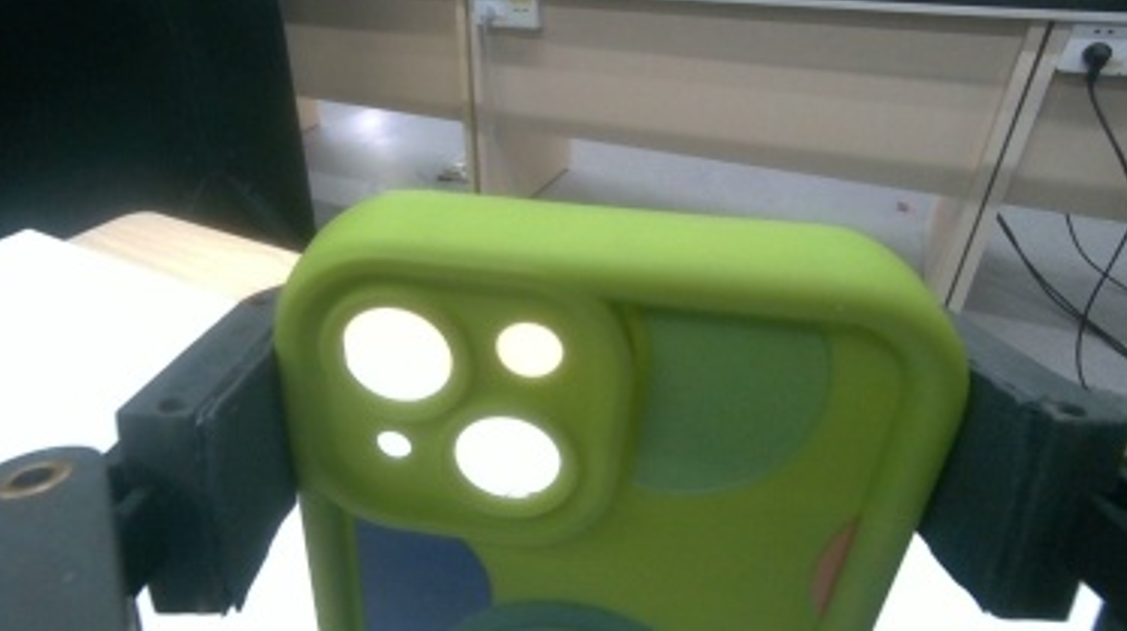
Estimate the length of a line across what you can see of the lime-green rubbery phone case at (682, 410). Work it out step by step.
Real size ≈ 7.8 cm
Endpoints: (288, 410), (962, 410)
Apparent size = 962 − 288 = 674 px
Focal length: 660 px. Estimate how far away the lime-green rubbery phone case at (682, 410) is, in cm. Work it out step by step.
Depth = focal length × real size / apparent size = 660 × 7.8 / 674 = 7.6 cm
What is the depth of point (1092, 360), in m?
1.337
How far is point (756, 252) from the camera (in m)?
0.071
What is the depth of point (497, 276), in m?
0.071
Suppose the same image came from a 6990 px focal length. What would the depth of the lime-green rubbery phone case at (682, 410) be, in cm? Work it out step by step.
Depth = focal length × real size / apparent size = 6990 × 7.8 / 674 = 80.9 cm
